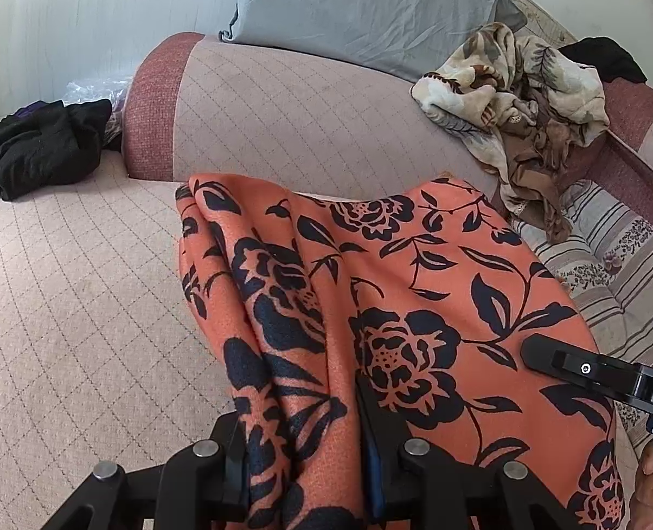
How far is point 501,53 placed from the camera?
555 millimetres

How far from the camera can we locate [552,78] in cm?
51.3

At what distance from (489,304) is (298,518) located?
5.67 inches

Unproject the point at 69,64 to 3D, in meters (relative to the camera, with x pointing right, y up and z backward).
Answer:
(-0.627, 0.535, -0.535)

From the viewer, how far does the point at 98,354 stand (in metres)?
0.238

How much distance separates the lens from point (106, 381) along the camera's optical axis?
0.731ft

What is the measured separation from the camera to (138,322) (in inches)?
10.88

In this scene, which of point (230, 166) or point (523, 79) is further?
point (523, 79)

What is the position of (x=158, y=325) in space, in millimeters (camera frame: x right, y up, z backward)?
(-158, -55, -281)

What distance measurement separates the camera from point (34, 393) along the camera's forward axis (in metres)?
0.185

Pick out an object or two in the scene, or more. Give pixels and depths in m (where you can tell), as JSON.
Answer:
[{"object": "crumpled beige blanket", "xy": [514, 89], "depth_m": 0.607}, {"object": "orange flowered cloth", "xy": [416, 306], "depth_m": 0.160}, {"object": "bolster", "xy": [286, 127], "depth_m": 0.507}, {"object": "pink quilted bed", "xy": [8, 333]}, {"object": "black garment", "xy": [26, 152]}]

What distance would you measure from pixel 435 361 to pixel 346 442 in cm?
7.3

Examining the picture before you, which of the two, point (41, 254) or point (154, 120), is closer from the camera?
point (41, 254)

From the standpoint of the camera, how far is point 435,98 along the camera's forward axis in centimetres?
53.1

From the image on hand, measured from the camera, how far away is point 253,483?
0.067 meters

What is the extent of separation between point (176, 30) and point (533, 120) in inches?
32.77

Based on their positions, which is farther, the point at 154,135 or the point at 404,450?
the point at 154,135

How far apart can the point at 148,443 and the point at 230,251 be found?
19.3 cm
